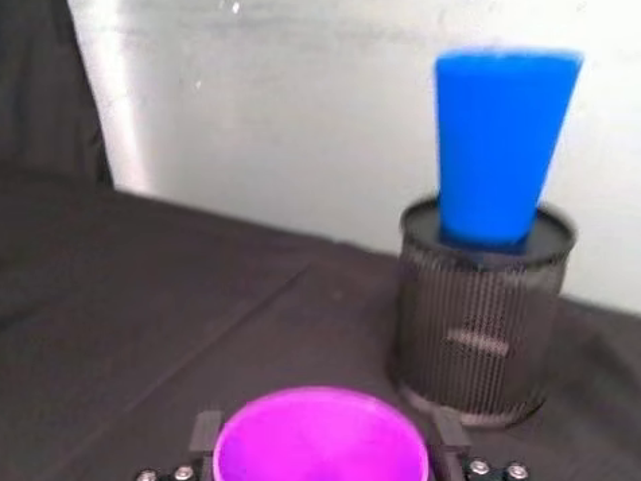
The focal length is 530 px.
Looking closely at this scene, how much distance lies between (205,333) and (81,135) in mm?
665

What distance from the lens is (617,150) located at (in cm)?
61.2

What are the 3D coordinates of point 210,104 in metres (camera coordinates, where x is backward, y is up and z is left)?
(-0.866, 0.224, 0.181)

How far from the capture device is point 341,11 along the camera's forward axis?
27.64 inches

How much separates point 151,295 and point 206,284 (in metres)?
0.04

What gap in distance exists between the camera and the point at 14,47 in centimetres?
78.2

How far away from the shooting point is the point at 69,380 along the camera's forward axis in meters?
0.31

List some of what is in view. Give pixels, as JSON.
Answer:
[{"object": "mesh holder", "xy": [481, 311]}]

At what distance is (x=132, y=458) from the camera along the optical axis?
0.842 feet

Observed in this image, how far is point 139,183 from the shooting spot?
3.379 ft

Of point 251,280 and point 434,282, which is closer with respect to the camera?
point 434,282

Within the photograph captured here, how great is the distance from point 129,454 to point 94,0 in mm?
882

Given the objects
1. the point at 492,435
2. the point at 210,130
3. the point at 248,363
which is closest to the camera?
the point at 492,435

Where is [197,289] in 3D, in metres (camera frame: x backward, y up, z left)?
(-0.404, -0.037, 0.095)

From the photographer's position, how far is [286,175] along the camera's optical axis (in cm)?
85.0

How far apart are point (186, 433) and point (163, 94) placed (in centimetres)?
75.7

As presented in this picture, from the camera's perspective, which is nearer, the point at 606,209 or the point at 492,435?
the point at 492,435

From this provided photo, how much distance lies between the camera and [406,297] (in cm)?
28.1
